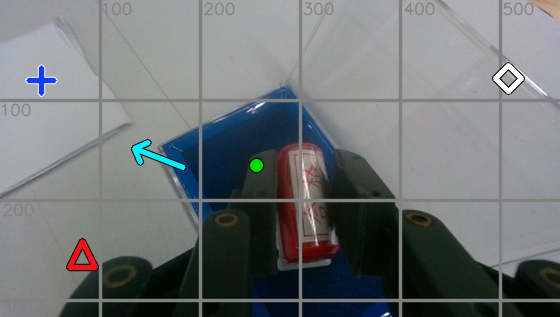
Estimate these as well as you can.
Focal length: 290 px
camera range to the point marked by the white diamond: 21.1 cm.
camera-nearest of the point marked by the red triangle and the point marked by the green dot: The point marked by the green dot.
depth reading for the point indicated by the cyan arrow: 17.2 cm.
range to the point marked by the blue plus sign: 18.5 cm.
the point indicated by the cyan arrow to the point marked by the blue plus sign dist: 8.2 cm.
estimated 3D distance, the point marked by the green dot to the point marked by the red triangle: 11.7 cm.
